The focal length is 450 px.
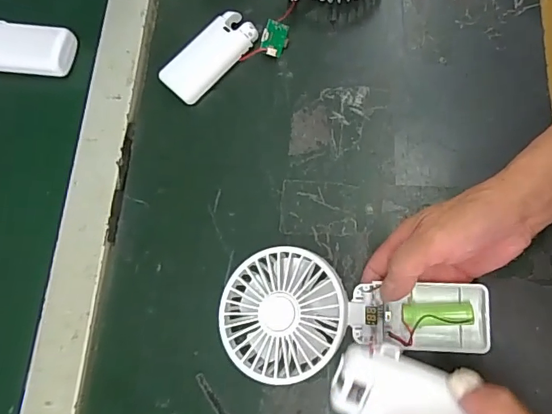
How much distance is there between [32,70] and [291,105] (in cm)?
23.9

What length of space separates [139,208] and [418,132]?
0.245m

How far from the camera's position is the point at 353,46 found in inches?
15.56

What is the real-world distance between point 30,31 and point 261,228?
284 mm

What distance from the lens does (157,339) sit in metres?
0.386

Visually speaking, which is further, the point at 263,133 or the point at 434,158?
the point at 263,133

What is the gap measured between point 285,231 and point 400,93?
156mm

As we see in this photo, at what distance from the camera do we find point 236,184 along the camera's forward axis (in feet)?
1.304

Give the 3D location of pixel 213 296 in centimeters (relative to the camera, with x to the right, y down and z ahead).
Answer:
(-4.6, 6.8, 38.4)

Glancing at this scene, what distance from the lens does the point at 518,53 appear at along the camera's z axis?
14.03 inches

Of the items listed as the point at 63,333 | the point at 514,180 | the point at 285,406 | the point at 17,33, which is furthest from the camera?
the point at 17,33

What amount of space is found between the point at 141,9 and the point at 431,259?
0.360 metres

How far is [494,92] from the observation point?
14.07 inches

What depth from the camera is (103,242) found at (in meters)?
0.408

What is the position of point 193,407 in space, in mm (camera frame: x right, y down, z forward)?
(-56, 145, 372)

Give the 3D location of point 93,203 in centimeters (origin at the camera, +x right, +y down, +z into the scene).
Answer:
(-14.8, -0.7, 41.2)

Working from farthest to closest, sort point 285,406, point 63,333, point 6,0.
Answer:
point 6,0, point 63,333, point 285,406

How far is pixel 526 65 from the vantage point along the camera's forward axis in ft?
1.157

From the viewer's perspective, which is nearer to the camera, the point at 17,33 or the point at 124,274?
the point at 124,274

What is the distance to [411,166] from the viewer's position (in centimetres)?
36.4

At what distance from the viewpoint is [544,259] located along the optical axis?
1.067 feet

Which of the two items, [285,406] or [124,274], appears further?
[124,274]

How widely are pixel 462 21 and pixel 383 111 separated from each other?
0.116 metres
